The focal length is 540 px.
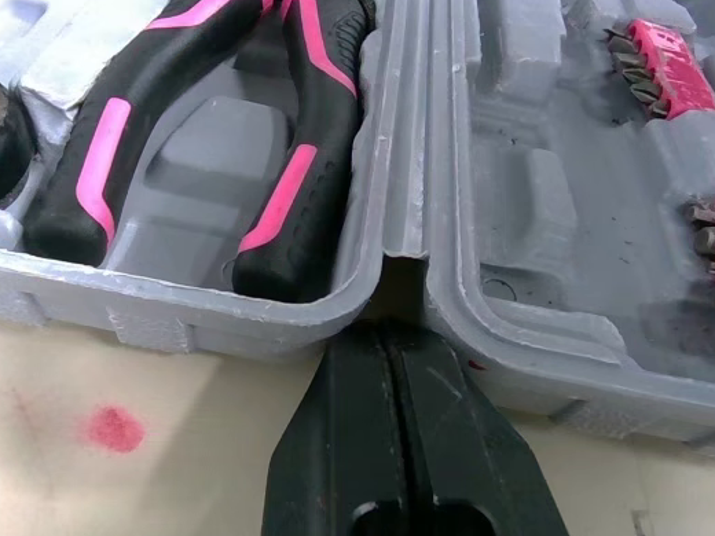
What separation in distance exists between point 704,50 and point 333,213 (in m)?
0.161

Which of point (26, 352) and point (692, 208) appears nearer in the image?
point (26, 352)

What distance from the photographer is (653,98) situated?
0.151 metres

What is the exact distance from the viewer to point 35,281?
7.6 centimetres

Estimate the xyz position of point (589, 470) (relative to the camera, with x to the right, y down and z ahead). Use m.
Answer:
(0.041, 0.036, 0.096)

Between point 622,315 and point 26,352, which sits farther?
point 622,315

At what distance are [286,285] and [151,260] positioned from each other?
0.029 meters

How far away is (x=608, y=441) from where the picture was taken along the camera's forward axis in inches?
3.93

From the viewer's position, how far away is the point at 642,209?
0.132 metres

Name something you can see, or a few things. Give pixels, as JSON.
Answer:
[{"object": "hinge notch", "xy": [387, 283]}]

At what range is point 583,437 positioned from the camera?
0.099 m

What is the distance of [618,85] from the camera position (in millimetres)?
161

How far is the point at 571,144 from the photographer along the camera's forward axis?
14.6 cm

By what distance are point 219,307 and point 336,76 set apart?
6.6cm

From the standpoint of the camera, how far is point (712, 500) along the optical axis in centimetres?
9.8

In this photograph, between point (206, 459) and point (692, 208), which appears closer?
point (206, 459)

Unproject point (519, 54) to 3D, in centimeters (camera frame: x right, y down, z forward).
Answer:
(4.2, -5.6, 14.4)

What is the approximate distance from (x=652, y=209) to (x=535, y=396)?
0.226 ft
